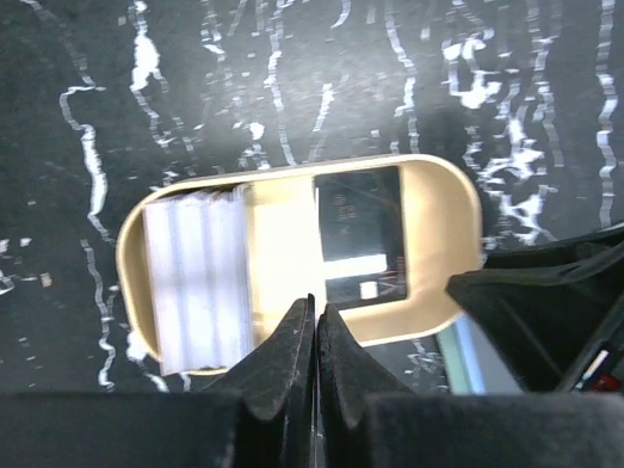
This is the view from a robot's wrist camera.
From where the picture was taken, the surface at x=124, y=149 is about 26 centimetres away.
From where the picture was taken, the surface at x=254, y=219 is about 28 centimetres away.
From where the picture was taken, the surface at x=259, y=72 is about 26 centimetres away.
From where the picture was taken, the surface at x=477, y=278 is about 22 centimetres away.
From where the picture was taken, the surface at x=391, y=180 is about 29 centimetres away.
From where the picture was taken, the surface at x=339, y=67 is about 27 centimetres away.
